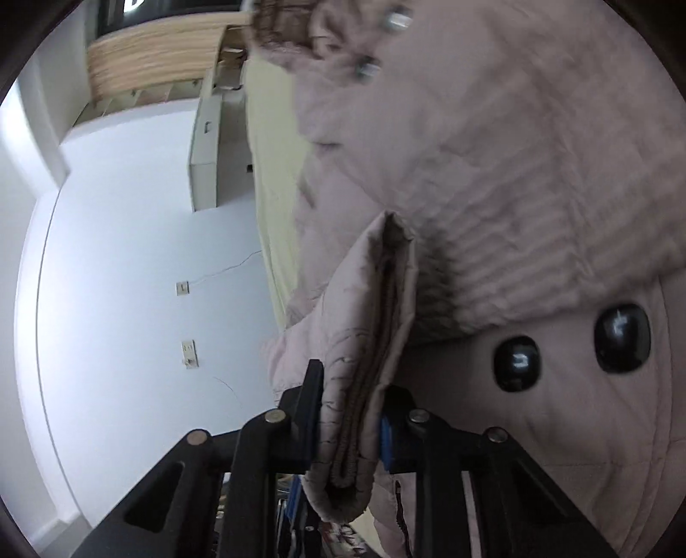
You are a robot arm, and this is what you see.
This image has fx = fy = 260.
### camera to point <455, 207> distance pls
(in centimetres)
about 10.0 cm

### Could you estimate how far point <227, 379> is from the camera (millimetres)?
about 1479 mm

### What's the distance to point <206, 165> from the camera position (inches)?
about 52.6 in

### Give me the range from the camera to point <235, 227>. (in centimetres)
about 176.0 cm

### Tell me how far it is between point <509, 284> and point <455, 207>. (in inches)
about 1.5 in

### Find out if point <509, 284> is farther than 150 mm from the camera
no

